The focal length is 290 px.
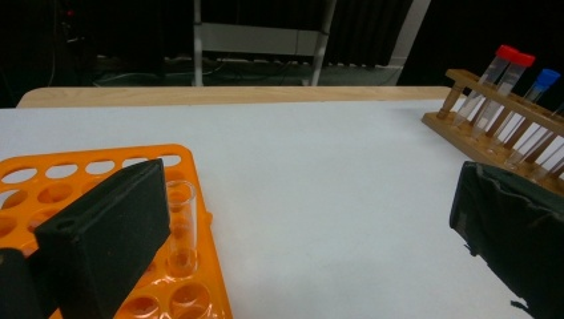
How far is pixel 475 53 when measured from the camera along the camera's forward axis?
111.6 centimetres

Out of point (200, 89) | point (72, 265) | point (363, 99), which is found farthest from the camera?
point (363, 99)

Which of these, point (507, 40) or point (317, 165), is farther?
point (507, 40)

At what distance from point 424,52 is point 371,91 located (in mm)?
1006

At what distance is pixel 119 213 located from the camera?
0.214 feet

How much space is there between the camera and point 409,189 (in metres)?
0.314

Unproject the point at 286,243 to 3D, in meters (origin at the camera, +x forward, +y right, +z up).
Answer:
(0.232, 0.004, -0.067)

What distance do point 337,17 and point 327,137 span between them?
211.6 cm

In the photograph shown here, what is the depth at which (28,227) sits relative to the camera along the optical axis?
0.157 metres

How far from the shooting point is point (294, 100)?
48.7 centimetres

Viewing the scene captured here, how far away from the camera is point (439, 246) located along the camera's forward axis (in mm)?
256

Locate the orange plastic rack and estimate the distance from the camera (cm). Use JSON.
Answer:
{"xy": [200, 265], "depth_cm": 15.5}

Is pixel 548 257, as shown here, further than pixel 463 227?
No

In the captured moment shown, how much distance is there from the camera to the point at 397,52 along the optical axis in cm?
262.2

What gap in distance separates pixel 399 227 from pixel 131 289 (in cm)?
24.6

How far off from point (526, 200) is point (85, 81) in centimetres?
179.9

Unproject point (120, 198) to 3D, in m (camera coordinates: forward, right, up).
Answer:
(0.066, -0.037, -0.009)

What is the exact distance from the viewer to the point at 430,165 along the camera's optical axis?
35.8 cm
